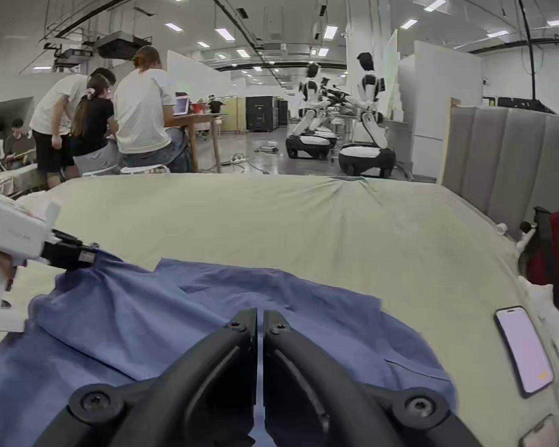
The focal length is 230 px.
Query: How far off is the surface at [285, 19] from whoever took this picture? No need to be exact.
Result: 536 cm
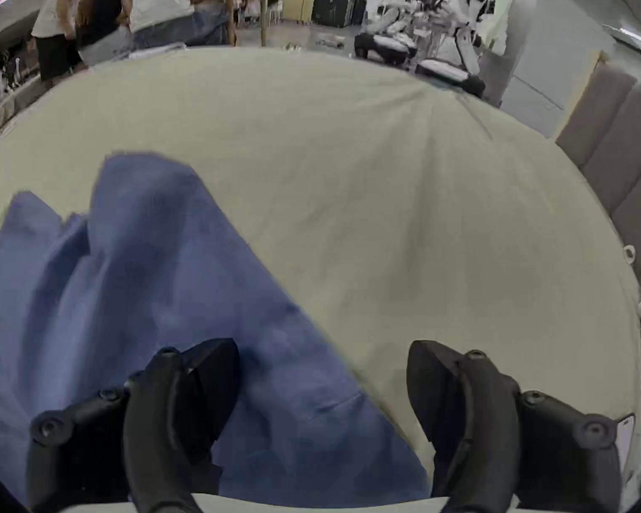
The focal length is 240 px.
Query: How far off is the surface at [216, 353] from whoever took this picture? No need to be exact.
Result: 9 cm
